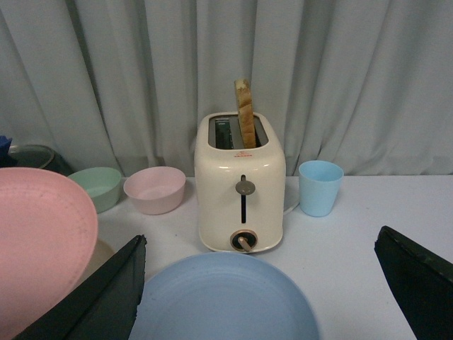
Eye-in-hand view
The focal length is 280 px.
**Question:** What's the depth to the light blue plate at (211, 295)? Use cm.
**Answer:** 36.5 cm

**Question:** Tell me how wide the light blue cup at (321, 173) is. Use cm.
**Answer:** 6.4 cm

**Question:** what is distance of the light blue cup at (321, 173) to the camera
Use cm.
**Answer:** 51.8 cm

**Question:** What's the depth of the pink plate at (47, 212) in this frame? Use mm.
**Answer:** 331 mm

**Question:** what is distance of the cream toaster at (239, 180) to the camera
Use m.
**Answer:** 0.358 m

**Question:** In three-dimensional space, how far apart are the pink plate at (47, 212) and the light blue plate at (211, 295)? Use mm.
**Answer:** 225 mm

